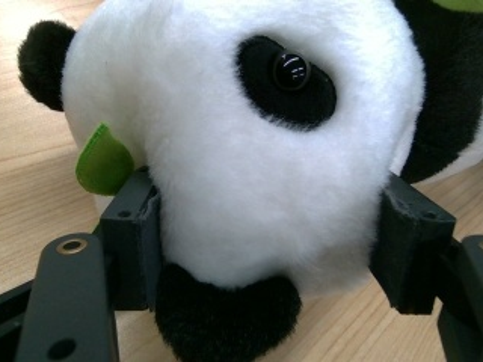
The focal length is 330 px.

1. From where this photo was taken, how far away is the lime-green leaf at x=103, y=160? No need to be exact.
94 mm.
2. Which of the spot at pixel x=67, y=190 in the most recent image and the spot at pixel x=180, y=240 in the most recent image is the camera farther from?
The spot at pixel x=67, y=190 in the most recent image.
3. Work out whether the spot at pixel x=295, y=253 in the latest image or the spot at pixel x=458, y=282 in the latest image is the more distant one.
The spot at pixel x=295, y=253 in the latest image.
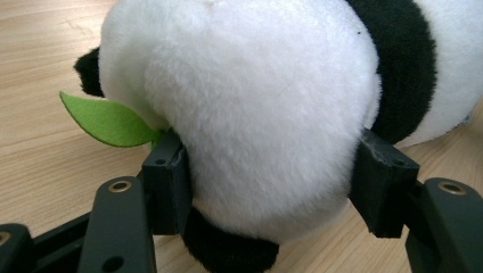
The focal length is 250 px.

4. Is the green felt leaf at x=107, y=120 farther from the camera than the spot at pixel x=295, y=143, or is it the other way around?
The green felt leaf at x=107, y=120.
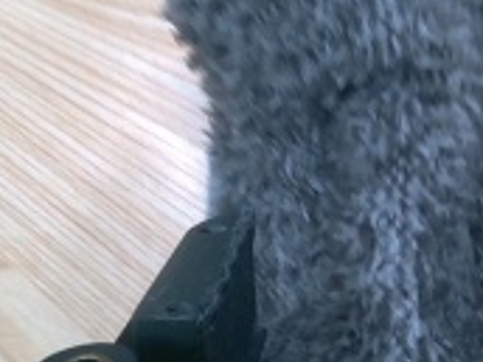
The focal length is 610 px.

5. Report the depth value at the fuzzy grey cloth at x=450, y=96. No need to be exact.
112 mm.
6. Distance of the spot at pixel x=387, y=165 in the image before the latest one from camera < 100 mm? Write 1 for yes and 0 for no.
1
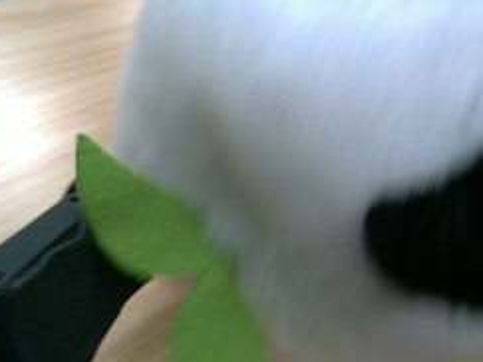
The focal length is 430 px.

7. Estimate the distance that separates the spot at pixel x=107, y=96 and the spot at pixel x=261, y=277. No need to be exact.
238 mm.
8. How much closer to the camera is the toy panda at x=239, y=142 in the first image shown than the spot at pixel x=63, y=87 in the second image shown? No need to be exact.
90 mm.
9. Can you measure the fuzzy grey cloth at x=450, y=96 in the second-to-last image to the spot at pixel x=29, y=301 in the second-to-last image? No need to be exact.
115 mm.
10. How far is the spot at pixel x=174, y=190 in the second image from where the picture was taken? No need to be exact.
72 mm.
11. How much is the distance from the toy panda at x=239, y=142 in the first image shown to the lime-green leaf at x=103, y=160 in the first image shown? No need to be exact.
42 mm.
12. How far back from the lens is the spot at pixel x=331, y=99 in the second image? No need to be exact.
91 mm.
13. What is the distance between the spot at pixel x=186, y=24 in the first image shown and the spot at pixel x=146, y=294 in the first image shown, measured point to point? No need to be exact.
67 mm.
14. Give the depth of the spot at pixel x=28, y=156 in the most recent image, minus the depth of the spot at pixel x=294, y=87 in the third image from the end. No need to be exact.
162 mm.
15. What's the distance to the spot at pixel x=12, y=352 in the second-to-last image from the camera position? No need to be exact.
157 mm.
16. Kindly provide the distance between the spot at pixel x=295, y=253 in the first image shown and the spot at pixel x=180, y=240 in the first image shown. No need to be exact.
31 mm.
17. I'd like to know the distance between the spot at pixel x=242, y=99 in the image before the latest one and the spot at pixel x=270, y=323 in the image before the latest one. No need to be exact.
45 mm.
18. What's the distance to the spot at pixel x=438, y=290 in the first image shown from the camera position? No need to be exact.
73 mm.
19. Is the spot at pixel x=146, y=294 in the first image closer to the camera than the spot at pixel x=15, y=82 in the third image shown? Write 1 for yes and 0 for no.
1
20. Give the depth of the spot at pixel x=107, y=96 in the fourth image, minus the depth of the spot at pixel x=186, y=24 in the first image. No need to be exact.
213 mm.
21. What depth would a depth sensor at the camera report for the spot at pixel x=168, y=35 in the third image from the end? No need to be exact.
82 mm.
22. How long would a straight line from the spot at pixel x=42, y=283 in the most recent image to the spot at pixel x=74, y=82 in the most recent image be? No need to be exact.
260 mm.
